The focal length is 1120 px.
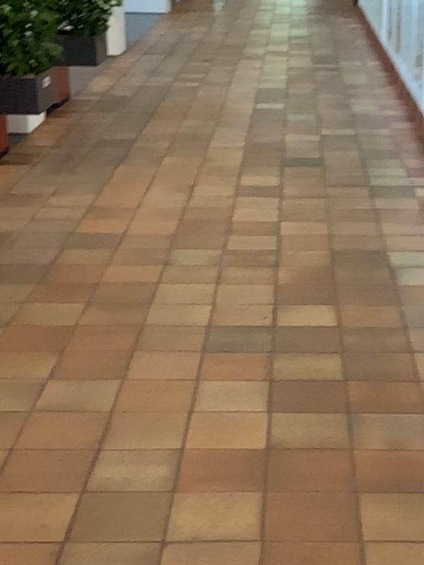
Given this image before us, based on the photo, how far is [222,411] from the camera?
11.7 ft

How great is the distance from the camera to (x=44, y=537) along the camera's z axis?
290 cm

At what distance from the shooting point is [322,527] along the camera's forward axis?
9.55ft

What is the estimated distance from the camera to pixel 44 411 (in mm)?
3573

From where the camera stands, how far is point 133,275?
483 centimetres

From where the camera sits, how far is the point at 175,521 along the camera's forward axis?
9.70 ft
